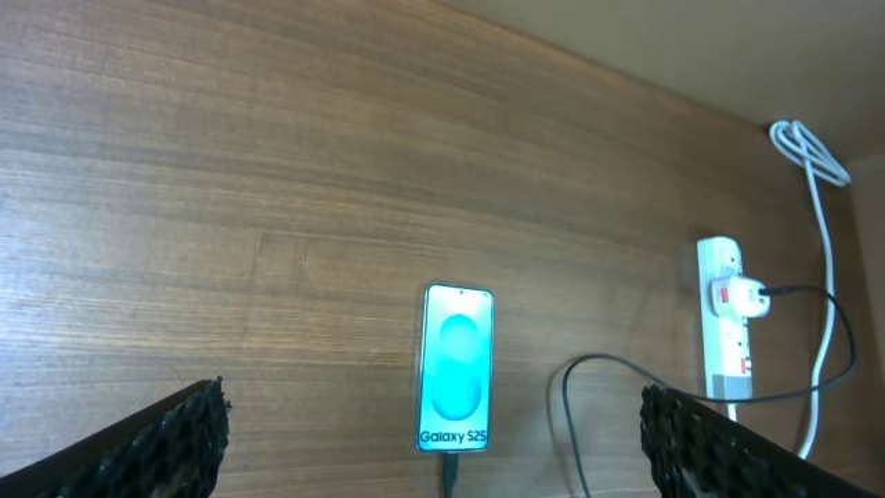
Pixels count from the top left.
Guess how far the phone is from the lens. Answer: 0.420 m.
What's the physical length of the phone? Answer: 0.145 m.
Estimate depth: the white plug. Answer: 0.522 m.
